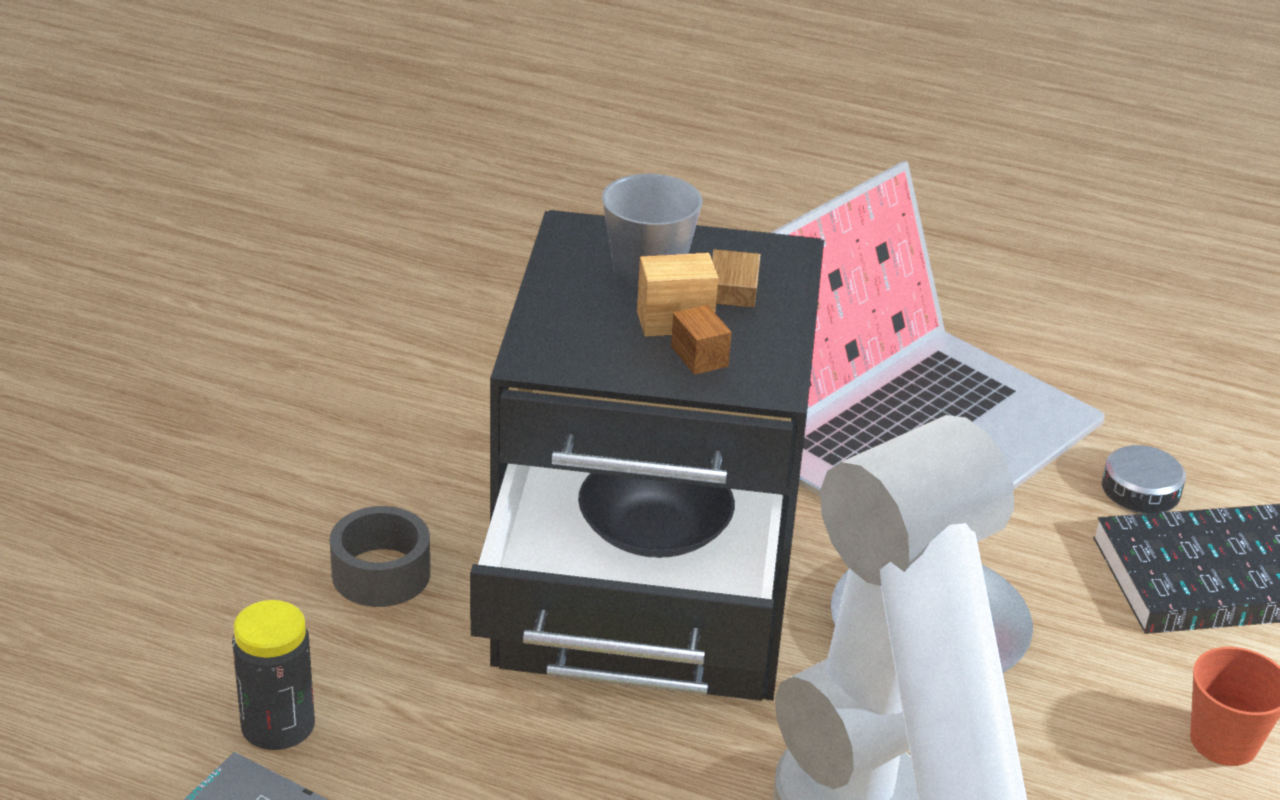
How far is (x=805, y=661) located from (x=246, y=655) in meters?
0.537

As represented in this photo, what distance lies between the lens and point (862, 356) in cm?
227.5

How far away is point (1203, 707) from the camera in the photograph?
5.915 ft

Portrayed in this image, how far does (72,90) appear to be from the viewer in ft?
9.153

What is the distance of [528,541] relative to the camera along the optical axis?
1773 mm

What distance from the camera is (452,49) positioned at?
9.668ft

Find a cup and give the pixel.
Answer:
[648,207]

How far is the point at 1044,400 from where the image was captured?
226.7 cm

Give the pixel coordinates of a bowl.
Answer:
(654, 514)

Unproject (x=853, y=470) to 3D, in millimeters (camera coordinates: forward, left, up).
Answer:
(1499, -161, -53)

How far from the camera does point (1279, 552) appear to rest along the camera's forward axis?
6.693 ft

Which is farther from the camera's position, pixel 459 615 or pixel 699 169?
pixel 699 169

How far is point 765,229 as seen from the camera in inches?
101.12

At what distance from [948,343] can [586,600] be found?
860mm

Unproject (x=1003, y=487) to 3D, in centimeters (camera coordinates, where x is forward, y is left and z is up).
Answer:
(151.9, -27.8, -6.7)

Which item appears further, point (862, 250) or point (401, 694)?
point (862, 250)

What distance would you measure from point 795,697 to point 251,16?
1.727 m

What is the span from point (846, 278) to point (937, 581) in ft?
2.684

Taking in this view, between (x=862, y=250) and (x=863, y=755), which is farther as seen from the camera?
(x=862, y=250)
